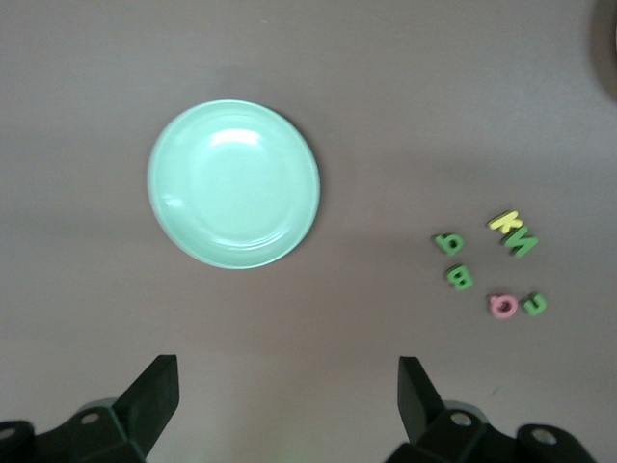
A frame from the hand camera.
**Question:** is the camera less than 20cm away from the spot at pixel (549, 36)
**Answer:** no

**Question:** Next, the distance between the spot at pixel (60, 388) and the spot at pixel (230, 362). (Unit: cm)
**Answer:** 27.2

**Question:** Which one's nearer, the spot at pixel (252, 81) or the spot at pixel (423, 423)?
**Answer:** spot at pixel (423, 423)

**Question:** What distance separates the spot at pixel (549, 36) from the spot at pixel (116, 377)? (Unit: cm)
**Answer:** 71.3

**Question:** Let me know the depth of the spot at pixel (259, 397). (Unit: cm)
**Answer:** 55.1

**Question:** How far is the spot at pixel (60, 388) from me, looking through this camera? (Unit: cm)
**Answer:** 56.2

